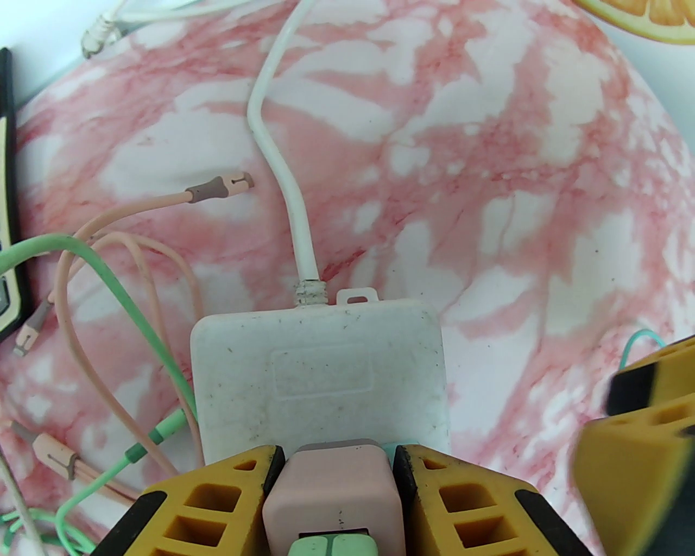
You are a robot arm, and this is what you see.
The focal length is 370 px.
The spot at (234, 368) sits 10 cm from the camera.
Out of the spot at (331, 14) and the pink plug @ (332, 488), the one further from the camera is the spot at (331, 14).
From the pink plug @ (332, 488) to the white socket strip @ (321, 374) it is 5 cm.
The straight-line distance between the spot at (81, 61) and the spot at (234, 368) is 22 cm.
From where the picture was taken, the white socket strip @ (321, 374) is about 10 cm away.
